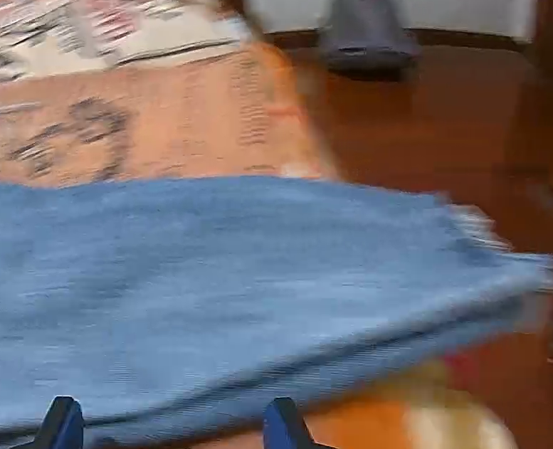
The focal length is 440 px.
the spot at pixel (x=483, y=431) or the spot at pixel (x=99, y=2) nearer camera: The spot at pixel (x=483, y=431).
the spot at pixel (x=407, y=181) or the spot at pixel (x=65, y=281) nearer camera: The spot at pixel (x=65, y=281).
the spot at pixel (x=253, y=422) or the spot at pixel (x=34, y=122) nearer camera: The spot at pixel (x=253, y=422).
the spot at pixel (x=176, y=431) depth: 13.3cm.
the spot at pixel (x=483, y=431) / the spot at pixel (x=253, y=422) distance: 12.3cm.
